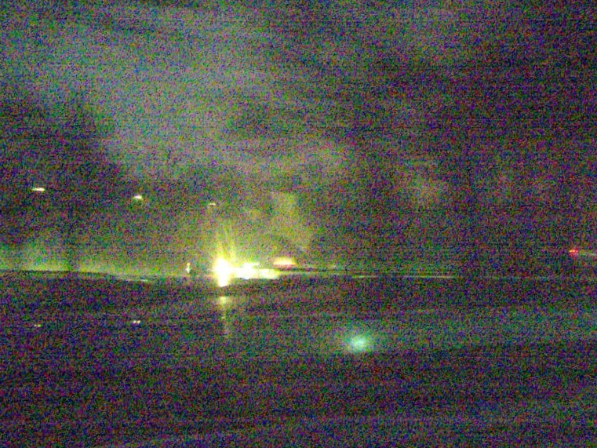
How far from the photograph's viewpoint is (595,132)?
36.3 ft

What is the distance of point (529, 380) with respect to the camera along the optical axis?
322 inches

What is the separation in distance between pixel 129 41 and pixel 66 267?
4532 centimetres

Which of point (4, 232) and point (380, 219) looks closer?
point (380, 219)

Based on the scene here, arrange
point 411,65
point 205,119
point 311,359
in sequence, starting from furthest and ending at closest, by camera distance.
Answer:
point 205,119 > point 411,65 > point 311,359

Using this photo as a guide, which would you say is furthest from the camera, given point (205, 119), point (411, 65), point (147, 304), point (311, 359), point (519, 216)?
point (519, 216)

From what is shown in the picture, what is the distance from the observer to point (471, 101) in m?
11.2

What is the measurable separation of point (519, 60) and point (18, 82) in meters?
8.25

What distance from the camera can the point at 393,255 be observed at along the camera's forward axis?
17001 mm

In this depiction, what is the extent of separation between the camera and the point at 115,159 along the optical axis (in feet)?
122

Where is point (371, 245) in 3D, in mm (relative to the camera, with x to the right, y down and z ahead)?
(1540, 444, 15908)

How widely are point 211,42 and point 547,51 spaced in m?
5.29

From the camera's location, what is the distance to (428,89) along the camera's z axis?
1235 cm

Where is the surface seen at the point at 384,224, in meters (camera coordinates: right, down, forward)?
(1.93, 0.01, 17.01)

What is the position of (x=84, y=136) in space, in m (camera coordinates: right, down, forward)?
(-9.90, -3.91, 37.07)

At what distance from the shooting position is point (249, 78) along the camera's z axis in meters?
17.3

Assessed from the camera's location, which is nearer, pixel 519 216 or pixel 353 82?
pixel 353 82

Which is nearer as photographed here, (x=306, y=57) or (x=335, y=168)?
(x=306, y=57)

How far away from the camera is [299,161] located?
18.4 m

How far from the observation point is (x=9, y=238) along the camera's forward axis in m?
39.4

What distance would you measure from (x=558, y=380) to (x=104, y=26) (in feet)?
18.5

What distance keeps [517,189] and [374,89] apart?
12578 mm

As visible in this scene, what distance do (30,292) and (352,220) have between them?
6657 millimetres
